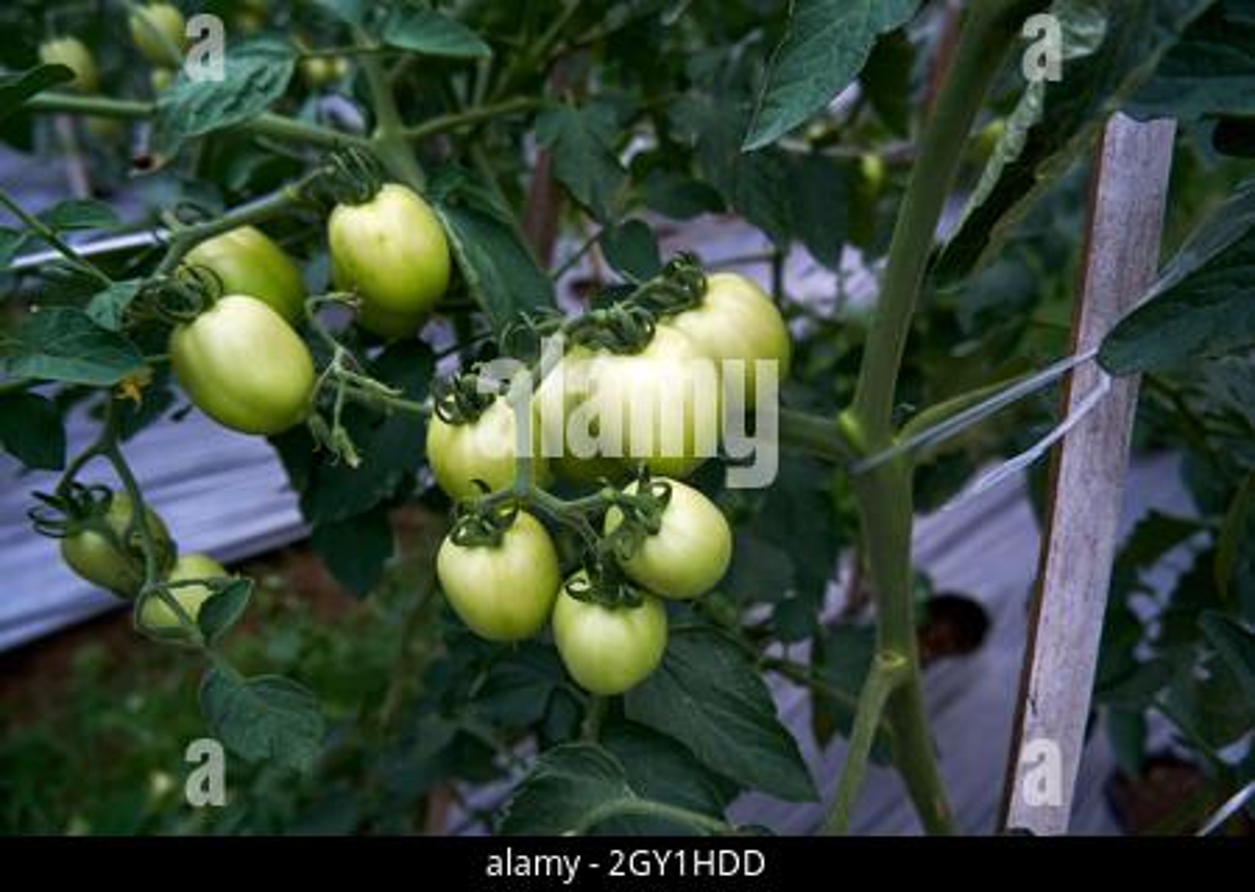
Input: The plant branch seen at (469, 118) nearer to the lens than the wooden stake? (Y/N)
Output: N
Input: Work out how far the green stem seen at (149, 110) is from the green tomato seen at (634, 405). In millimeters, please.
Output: 269 mm
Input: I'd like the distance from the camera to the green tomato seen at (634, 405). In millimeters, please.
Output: 632 mm
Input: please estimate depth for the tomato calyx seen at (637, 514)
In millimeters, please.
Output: 630 mm
